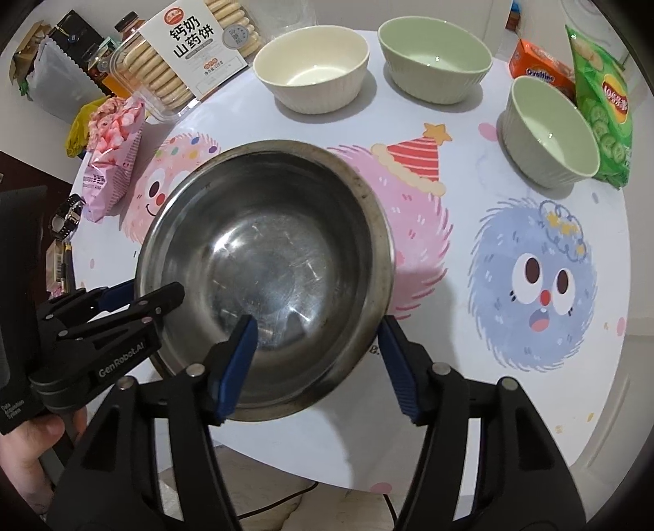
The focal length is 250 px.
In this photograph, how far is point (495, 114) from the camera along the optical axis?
19.1cm

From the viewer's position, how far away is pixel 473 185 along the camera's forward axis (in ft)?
0.61

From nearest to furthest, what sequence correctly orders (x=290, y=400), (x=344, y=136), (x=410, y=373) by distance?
(x=410, y=373) → (x=290, y=400) → (x=344, y=136)

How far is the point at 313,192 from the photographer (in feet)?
0.58

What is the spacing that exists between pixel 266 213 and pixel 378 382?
0.16m

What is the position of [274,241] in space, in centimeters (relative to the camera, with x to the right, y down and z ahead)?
(-3.3, -1.2, 19.4)

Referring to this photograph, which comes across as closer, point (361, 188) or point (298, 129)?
point (361, 188)

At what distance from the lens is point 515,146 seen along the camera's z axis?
0.523ft

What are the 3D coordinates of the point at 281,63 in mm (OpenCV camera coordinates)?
(-39, -214, 215)

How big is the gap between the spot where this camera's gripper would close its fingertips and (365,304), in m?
0.03

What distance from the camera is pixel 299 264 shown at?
0.19m

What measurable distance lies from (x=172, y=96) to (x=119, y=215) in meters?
0.18

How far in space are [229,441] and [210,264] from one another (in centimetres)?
18.2

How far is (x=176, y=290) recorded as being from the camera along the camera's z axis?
0.540 feet

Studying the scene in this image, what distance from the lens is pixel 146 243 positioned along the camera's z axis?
0.560 ft

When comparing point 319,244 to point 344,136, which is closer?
point 319,244

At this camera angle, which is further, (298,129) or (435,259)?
(298,129)

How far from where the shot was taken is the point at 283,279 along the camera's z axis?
0.19 meters

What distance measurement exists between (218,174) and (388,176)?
141 mm

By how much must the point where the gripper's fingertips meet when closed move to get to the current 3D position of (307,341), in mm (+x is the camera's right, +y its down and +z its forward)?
(-7, 24, 44)

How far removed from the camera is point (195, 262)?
192 millimetres

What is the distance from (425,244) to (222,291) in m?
0.17

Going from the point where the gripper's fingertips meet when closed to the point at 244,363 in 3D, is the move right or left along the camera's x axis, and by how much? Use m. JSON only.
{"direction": "left", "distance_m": 0.030}

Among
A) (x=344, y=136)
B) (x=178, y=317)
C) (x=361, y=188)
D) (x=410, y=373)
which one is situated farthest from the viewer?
(x=344, y=136)

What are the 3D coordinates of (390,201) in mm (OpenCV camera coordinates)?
(62, -46, 200)

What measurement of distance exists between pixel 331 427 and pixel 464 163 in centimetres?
26.4

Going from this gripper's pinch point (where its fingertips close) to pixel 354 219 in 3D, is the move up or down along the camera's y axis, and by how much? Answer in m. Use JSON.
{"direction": "up", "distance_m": 0.060}
